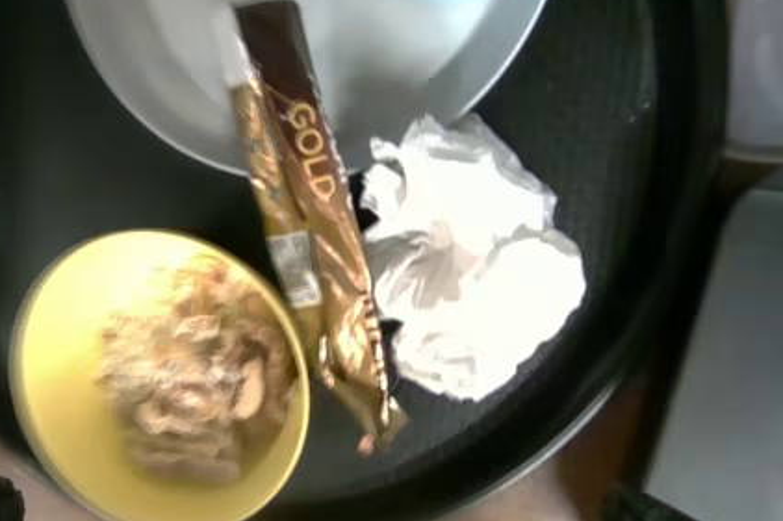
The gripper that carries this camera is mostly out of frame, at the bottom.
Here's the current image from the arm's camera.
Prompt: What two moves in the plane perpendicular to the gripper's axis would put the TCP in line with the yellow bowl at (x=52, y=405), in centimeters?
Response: 10.9 centimeters to the left and 8.0 centimeters down

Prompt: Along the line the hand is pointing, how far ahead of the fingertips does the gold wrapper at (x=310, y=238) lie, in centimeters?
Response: 13.7 centimeters

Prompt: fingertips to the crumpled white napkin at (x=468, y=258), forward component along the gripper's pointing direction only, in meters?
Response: 0.115 meters

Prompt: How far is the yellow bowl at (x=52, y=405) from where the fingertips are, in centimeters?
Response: 19.5 centimeters

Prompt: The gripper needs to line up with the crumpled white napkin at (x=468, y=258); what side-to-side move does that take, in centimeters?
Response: 5.4 centimeters to the right

